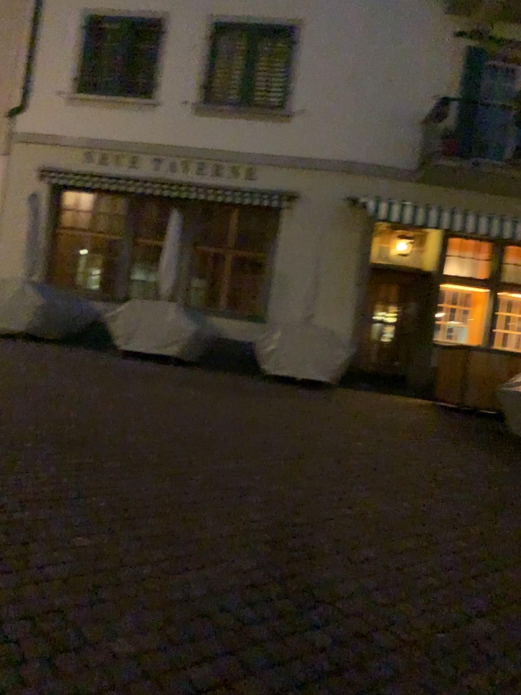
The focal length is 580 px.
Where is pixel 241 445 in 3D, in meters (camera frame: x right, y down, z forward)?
(-0.15, 0.87, 4.77)

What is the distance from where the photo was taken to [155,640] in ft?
6.72

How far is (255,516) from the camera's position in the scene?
3.31 metres

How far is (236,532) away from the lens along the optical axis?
3051 millimetres

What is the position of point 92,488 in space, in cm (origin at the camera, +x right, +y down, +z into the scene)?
(-96, 86, 333)

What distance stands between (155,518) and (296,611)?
3.26ft

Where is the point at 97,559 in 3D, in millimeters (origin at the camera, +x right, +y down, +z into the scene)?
(-712, 964, 2541)

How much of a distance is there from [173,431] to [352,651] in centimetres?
290

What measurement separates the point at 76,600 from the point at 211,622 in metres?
0.53

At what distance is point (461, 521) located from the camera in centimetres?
373

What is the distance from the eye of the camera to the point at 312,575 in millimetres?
2705

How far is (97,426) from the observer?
4559mm

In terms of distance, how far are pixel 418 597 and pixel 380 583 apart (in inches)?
7.0

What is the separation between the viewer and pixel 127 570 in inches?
98.0

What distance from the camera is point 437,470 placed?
4859mm

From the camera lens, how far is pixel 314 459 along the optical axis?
4676mm
